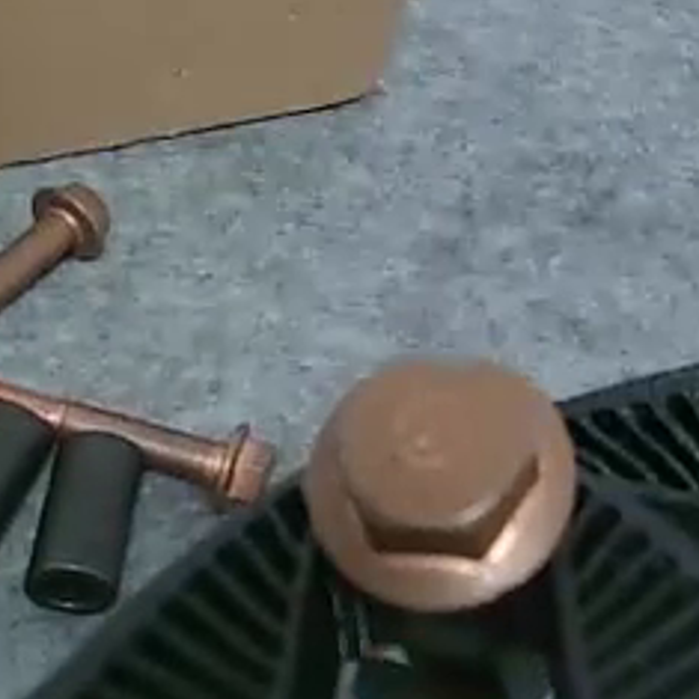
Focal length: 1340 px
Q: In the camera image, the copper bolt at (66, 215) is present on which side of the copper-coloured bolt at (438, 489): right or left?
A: left
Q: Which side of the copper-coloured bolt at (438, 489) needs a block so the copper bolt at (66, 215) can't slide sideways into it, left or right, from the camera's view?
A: left
